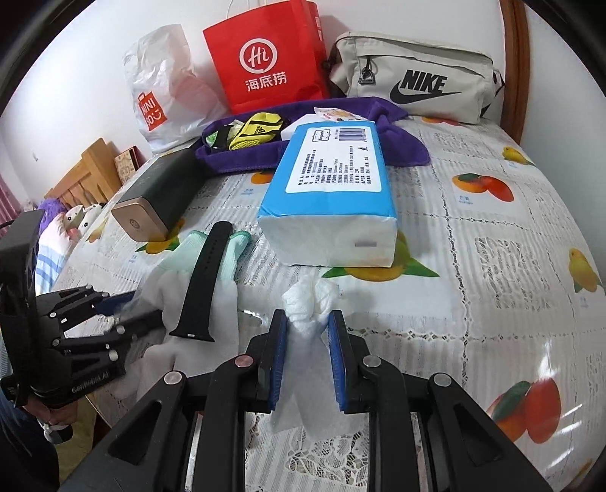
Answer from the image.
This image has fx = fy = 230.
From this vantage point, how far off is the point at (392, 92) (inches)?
13.3 inches
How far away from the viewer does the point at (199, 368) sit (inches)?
5.0 inches
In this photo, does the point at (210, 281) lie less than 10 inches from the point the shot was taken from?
yes
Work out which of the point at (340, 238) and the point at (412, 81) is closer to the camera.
the point at (340, 238)
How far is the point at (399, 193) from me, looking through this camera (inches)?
8.6 inches
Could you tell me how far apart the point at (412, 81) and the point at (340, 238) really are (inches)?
15.3 inches
